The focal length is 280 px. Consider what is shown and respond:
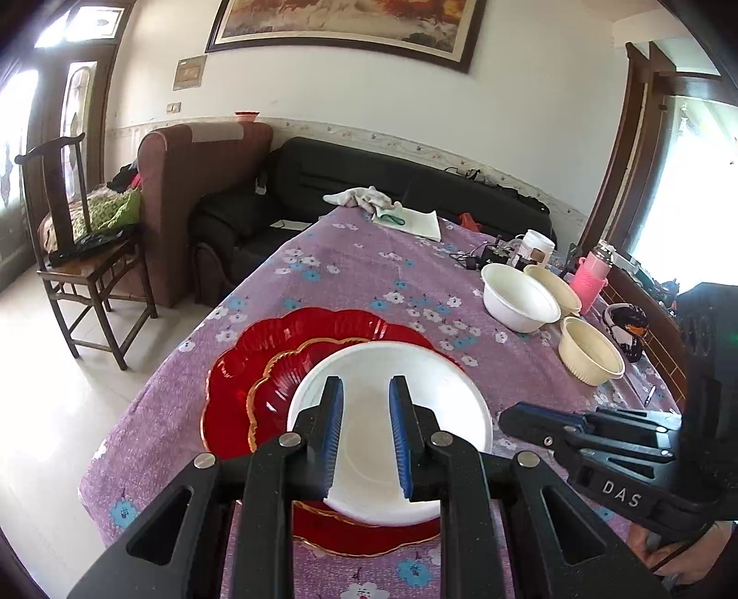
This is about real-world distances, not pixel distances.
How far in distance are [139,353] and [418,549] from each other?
4.571ft

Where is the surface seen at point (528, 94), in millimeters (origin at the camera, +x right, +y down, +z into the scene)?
(1068, -1437, 1235)

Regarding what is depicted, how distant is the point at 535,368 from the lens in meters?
0.338

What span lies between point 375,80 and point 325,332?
73.13 inches

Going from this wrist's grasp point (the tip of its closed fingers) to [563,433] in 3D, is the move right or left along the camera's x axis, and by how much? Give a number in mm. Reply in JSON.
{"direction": "right", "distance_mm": 102}

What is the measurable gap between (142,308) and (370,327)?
1.542 metres

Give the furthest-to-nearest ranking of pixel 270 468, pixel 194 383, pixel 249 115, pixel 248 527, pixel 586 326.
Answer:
1. pixel 249 115
2. pixel 586 326
3. pixel 194 383
4. pixel 270 468
5. pixel 248 527

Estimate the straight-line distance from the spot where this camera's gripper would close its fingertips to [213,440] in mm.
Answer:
96

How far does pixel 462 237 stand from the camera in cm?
72.3

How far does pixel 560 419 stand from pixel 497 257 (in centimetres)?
48.8

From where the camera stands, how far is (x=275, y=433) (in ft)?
0.551

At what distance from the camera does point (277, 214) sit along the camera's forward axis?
1.467 metres

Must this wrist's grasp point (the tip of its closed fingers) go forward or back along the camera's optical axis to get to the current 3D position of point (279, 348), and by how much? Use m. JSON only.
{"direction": "forward", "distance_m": 0.090}

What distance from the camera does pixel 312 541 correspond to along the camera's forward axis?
0.102 meters

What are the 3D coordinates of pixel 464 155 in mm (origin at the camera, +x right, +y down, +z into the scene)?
(629, -1012, 1569)

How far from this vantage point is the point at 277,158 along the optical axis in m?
1.499

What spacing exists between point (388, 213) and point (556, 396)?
1.817 feet

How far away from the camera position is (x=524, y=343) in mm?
370

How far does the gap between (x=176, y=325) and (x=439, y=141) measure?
6.148 feet

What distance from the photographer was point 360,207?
701 mm

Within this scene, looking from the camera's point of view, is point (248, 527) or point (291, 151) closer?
point (248, 527)

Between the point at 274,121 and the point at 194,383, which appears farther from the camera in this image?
the point at 274,121

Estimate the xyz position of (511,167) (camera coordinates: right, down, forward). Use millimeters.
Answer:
(963, -962, 1553)

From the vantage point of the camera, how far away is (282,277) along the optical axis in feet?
1.161

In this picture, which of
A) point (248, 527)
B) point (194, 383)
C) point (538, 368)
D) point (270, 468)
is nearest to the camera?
point (248, 527)

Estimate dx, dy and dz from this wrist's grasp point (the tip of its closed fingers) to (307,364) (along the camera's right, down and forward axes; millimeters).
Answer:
(-49, 10, 95)

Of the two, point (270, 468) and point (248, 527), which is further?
point (270, 468)
